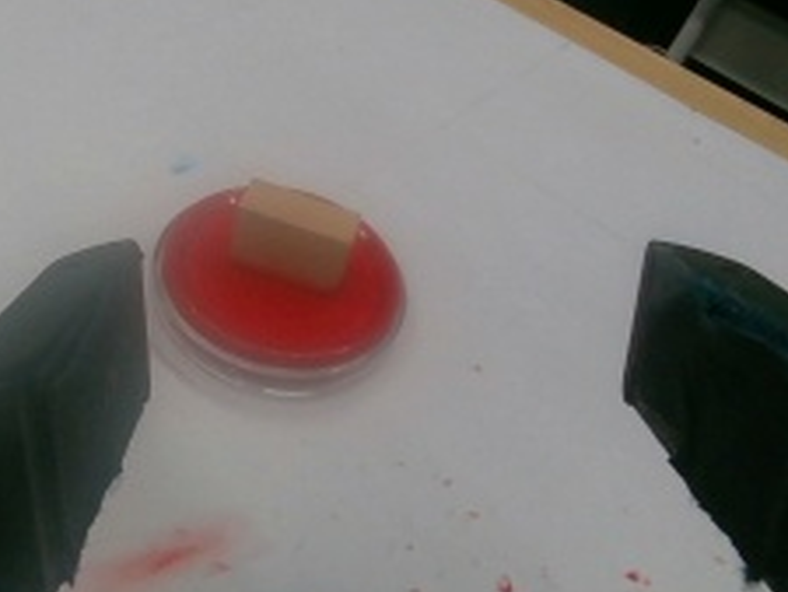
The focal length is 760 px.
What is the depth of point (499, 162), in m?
0.340
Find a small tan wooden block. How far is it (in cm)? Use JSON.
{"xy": [295, 229], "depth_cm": 22.1}
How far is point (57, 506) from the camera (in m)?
0.069
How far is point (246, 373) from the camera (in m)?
0.218
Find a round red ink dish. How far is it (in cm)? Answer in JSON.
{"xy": [274, 334], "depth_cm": 22.0}
